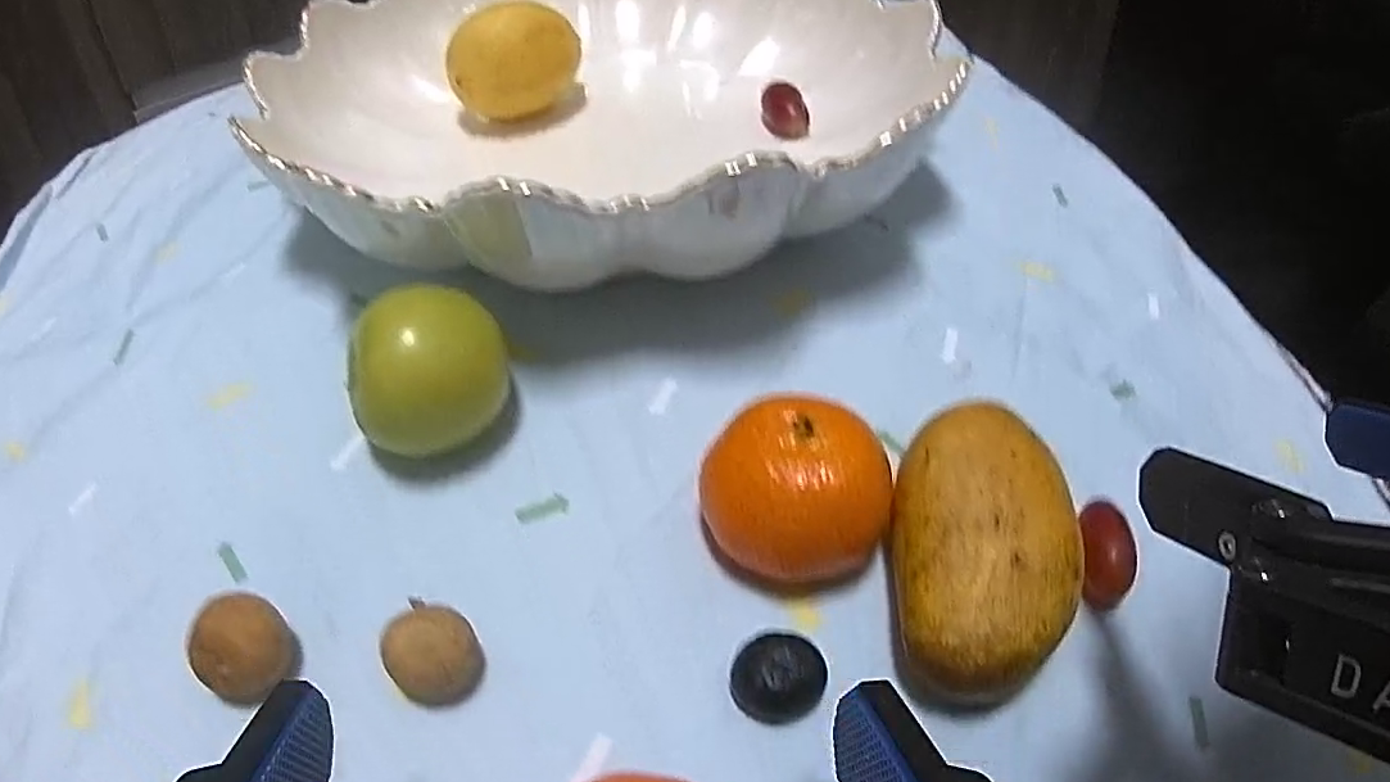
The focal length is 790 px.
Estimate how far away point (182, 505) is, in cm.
22.0
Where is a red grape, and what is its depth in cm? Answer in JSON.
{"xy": [784, 108], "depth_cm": 30.0}
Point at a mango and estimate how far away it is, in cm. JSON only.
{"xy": [983, 548], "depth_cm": 15.7}
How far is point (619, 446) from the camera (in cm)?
22.3
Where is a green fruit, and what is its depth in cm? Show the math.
Pixel: (428, 388)
Edge pixels: (417, 283), (439, 459)
Size in pixels = √((439 - 417)² + (459 - 283)²) = 177 px
Real size ≈ 4.8 cm
Depth = focal length · real size / size in pixels = 790 · 4.8 / 177 = 21.4 cm
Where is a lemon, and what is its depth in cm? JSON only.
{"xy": [511, 57], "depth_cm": 29.6}
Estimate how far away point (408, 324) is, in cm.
20.0
